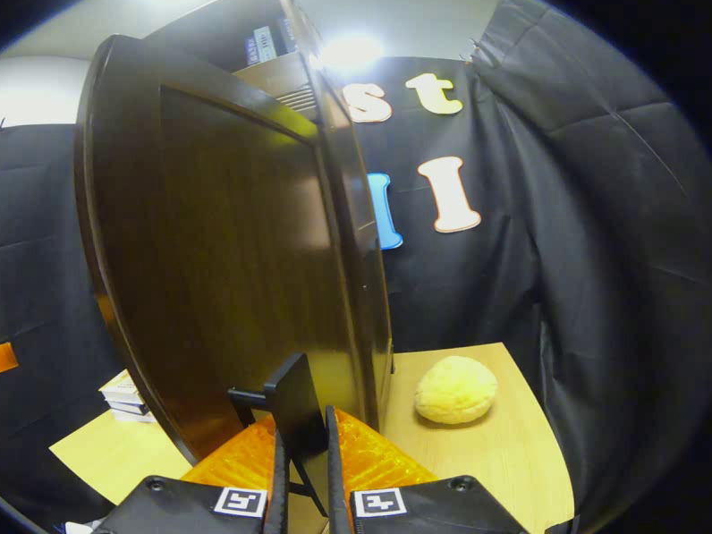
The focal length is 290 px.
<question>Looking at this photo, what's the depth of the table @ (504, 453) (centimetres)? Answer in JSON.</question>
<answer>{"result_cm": 34.0}</answer>
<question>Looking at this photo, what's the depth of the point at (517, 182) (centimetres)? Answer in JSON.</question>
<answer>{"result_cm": 80.3}</answer>
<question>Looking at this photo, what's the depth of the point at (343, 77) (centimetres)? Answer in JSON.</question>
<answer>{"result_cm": 84.6}</answer>
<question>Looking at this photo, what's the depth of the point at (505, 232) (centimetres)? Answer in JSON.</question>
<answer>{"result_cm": 88.7}</answer>
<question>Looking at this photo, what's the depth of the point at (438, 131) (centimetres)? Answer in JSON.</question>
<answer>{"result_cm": 87.7}</answer>
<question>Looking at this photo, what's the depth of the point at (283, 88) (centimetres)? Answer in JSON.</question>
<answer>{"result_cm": 27.5}</answer>
